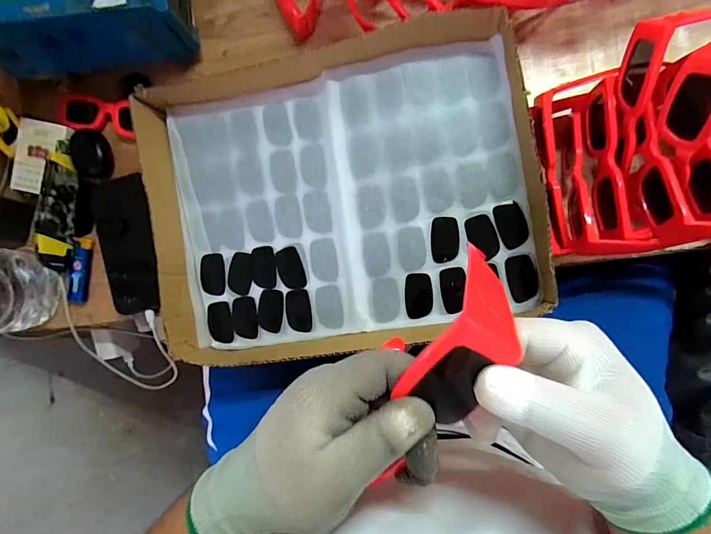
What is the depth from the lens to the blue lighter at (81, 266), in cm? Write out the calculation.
Opposite edges: (84, 236), (75, 304)
Physical size parallel to the image plane ≈ 8.6 cm
Size in the image = √((84 − 75)² + (304 − 236)²) = 69 px
Focal length ≈ 390 px
Depth = focal length × physical size / size in the image = 390 × 8.6 / 69 = 48.6 cm
